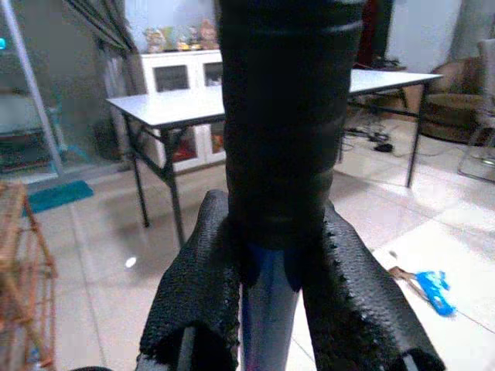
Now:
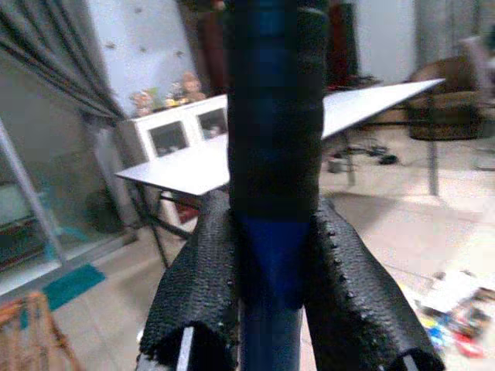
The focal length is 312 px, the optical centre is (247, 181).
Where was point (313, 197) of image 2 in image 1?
on the gripper
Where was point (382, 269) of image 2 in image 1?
on the gripper
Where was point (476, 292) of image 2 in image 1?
[393, 271]
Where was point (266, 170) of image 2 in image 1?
moved
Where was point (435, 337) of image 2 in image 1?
hidden
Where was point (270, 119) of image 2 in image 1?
moved
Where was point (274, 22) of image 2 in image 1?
moved
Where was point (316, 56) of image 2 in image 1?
on the gripper
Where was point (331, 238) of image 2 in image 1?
on the gripper
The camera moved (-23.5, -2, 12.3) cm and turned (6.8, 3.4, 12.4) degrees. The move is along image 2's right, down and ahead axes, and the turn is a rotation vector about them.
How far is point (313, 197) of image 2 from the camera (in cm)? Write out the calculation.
In image 1: it moves with the camera, so can't triangulate
Depth ≈ 7.6 cm
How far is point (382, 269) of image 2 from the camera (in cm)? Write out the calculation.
In image 1: it moves with the camera, so can't triangulate
Depth ≈ 7.5 cm
